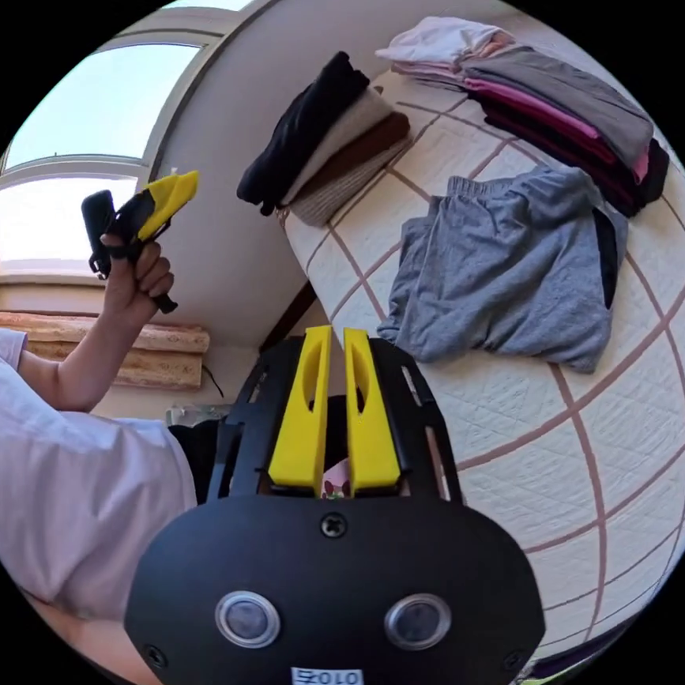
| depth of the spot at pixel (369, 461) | 61 millimetres |
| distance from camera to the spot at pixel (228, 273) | 923 millimetres |
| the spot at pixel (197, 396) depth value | 981 millimetres |
